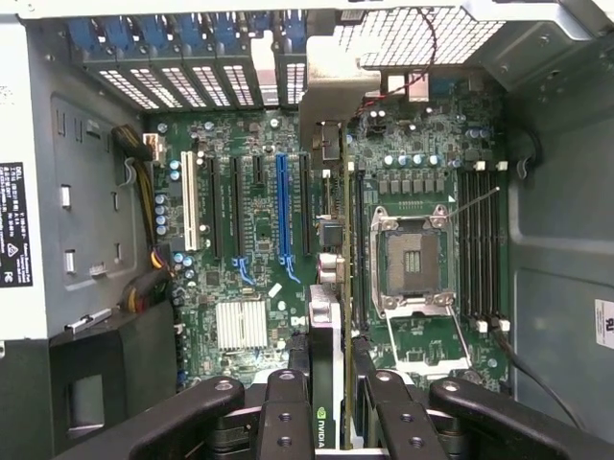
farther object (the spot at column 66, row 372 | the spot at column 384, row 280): The spot at column 384, row 280.
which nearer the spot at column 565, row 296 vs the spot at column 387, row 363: The spot at column 565, row 296.
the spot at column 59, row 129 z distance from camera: 22cm.
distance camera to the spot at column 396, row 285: 34cm.
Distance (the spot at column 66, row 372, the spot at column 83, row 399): 2cm.
